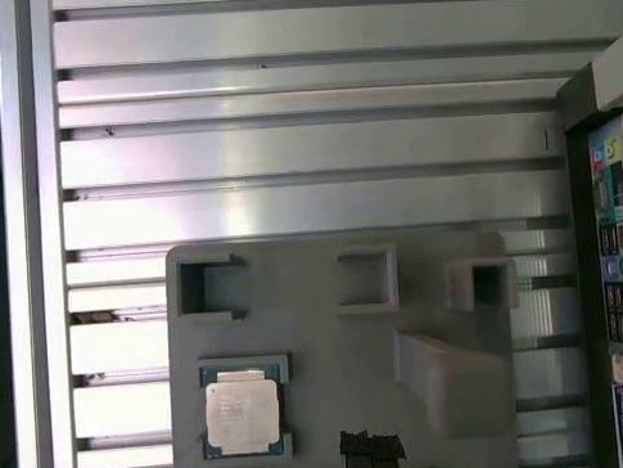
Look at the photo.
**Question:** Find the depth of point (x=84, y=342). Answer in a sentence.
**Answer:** Point (x=84, y=342) appears at a camera distance of 328mm.

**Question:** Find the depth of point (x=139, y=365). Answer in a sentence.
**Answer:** Point (x=139, y=365) appears at a camera distance of 326mm.

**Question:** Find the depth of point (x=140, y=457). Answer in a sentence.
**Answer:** Point (x=140, y=457) appears at a camera distance of 321mm.

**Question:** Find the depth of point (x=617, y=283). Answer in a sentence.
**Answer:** Point (x=617, y=283) appears at a camera distance of 295mm.

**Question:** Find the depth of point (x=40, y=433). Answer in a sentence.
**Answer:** Point (x=40, y=433) appears at a camera distance of 323mm.

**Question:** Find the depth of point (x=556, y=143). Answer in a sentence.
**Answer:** Point (x=556, y=143) appears at a camera distance of 335mm.

